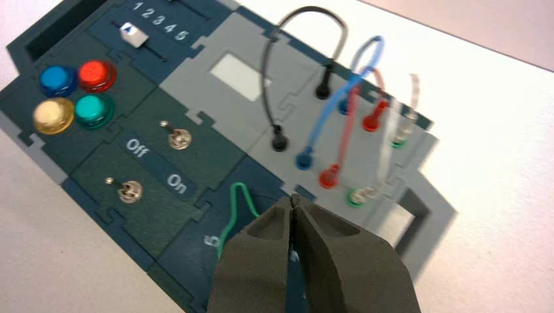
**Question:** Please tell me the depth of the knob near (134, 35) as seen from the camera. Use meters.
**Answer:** 0.237m

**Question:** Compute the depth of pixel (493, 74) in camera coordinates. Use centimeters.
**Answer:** 31.8cm

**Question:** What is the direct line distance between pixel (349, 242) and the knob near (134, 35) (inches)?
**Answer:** 9.7in

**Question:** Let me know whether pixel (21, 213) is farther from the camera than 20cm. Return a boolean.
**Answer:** true

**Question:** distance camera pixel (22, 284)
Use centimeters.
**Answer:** 27.5cm

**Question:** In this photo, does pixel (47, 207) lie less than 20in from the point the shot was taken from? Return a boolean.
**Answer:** true

